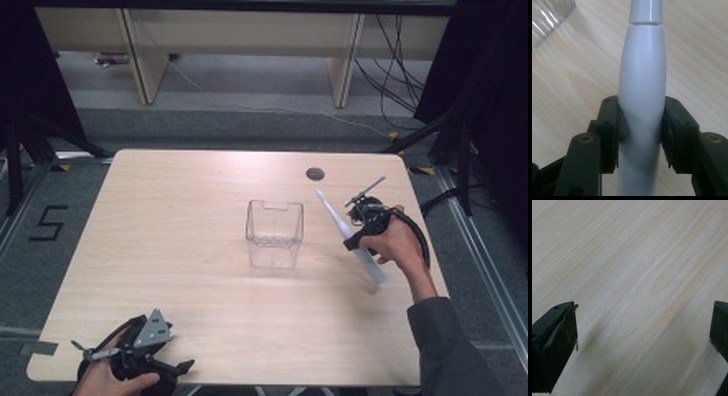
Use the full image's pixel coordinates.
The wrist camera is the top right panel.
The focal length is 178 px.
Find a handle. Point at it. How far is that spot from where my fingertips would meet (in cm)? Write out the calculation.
Where the fingertips would meet: at (636, 108), depth ≈ 11.2 cm
Handle: at (642, 69), depth ≈ 8.2 cm
Ahead = object depth - fingertip depth = 8.2 - 11.2 = -3.0 cm
Right of the fingertips ≈ 0.1 cm
Down from the fingertips ≈ -1.9 cm
Distance = sqrt(ahead^2 + right^2 + down^2) = sqrt((-3.0)^2 + 0.1^2 + (-1.9)^2) = 3.6 cm
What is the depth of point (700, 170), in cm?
6.8
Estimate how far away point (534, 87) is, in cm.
16.7
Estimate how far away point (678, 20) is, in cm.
17.1
